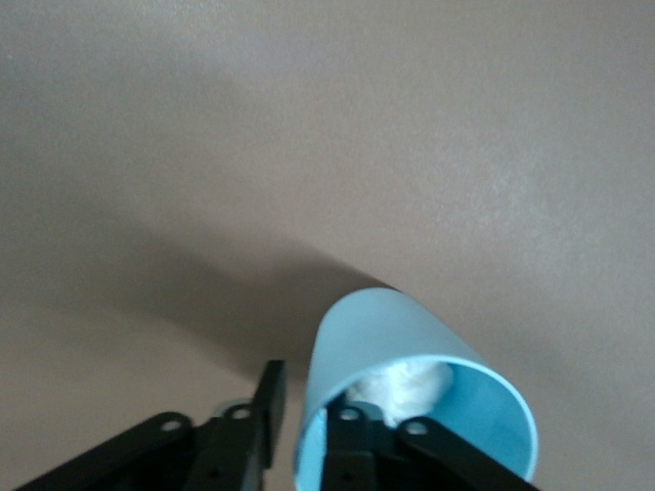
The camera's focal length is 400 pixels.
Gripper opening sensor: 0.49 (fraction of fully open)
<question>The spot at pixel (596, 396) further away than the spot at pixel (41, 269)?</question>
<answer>Yes</answer>
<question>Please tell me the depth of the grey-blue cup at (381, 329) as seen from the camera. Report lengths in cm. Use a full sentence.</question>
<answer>Looking through the camera, the grey-blue cup at (381, 329) is about 14.2 cm away.</answer>
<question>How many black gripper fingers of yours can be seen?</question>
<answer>Two black gripper fingers can be seen.</answer>
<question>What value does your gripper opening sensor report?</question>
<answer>0.49 of fully open</answer>
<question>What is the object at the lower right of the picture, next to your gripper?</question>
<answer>It is a light blue cup with something white inside.</answer>
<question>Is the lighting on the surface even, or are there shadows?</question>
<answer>Uneven, with a dark shadow</answer>
